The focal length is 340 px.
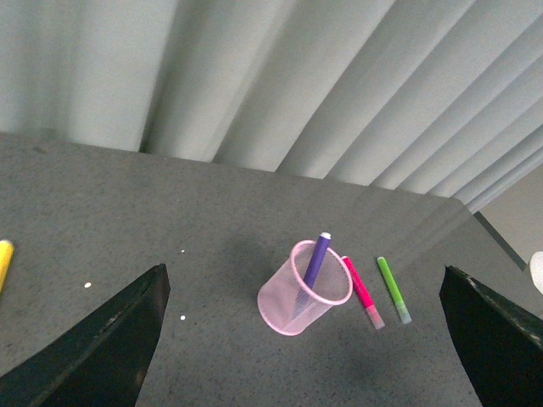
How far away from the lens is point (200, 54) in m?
0.469

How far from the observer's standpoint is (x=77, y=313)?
1.069 feet

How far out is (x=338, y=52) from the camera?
20.09 inches

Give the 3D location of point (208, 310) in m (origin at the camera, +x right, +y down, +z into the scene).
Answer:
(-0.075, 0.121, 0.400)

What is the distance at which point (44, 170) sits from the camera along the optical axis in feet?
1.375

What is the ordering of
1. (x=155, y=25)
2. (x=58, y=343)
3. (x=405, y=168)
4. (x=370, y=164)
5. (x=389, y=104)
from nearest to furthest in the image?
(x=58, y=343)
(x=155, y=25)
(x=389, y=104)
(x=370, y=164)
(x=405, y=168)

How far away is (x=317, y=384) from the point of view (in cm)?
40.7

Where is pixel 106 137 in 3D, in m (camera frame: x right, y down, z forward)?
(-0.241, -0.103, 0.491)

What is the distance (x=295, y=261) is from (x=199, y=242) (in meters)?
0.138

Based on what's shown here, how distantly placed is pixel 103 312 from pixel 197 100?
18.70 inches

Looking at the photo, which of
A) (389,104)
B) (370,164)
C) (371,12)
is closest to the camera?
(371,12)

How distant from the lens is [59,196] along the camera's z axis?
40.5 centimetres

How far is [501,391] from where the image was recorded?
7.7 centimetres

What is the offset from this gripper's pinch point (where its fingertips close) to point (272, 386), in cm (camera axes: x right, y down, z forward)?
(-0.7, 17.8, 27.5)

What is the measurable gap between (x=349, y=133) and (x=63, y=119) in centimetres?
49.7

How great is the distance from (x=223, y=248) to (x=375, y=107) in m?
0.396

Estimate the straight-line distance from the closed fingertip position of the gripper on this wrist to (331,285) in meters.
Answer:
0.345

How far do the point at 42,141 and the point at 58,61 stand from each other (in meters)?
0.107

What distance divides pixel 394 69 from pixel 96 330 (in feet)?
2.077

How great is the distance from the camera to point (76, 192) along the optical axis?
16.54 inches

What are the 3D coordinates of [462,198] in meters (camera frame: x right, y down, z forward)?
(0.664, -0.033, 1.167)

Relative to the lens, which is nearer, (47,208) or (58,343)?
(58,343)

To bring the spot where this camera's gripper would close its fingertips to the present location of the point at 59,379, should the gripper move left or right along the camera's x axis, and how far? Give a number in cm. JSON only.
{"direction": "left", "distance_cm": 4.6}

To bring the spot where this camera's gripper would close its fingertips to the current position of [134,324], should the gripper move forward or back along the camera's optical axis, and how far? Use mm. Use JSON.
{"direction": "back", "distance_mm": 23}

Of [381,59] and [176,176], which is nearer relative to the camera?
[176,176]

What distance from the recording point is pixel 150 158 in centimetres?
53.0

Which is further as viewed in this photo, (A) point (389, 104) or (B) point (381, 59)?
(A) point (389, 104)
